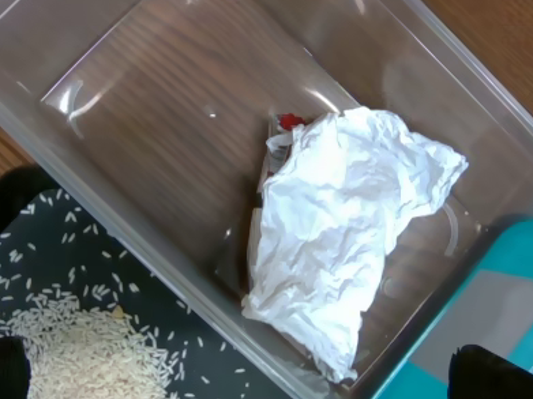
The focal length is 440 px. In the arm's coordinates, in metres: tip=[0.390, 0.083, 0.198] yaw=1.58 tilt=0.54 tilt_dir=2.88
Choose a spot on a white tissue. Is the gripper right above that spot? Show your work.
White tissue: pixel (368, 176)
Going straight down, the gripper lands at: (199, 295)
Gap right in the image ≈ 0.107 m
Gap up in the image ≈ 0.066 m
Image right, in the arm's axes = (cos(yaw), sin(yaw)) = (cos(1.58), sin(1.58)) = (-0.009, 1.000)
Image up, in the arm's axes = (-sin(yaw), cos(yaw)) = (-1.000, -0.009)
Move = gap right × image right + gap up × image up = 0.107 × (-0.009, 1.000) + 0.066 × (-1.000, -0.009) = (-0.067, 0.106) m
Target = tip + move = (0.390, 0.083) + (-0.067, 0.106) = (0.323, 0.189) m
Distance to move = √((-0.067)² + 0.106²) = 0.125 m
Lined up (within 0.02 m)? 0.125 ≥ 0.02, so no
